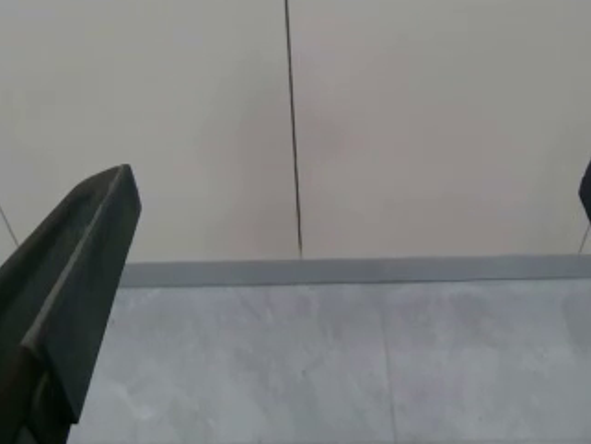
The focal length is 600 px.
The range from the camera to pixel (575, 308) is 981 mm.
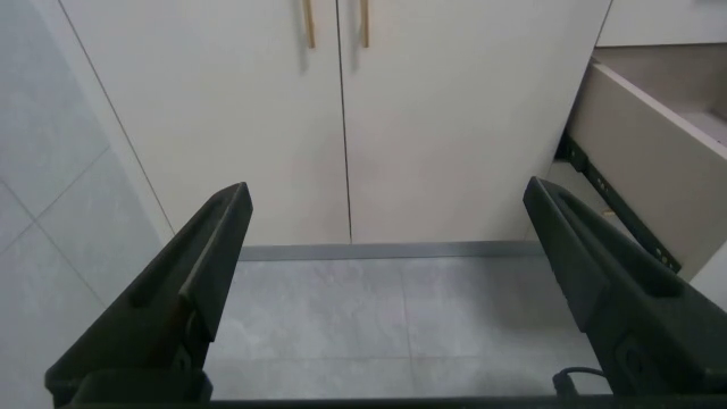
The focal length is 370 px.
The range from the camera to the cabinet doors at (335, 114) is 685 mm.
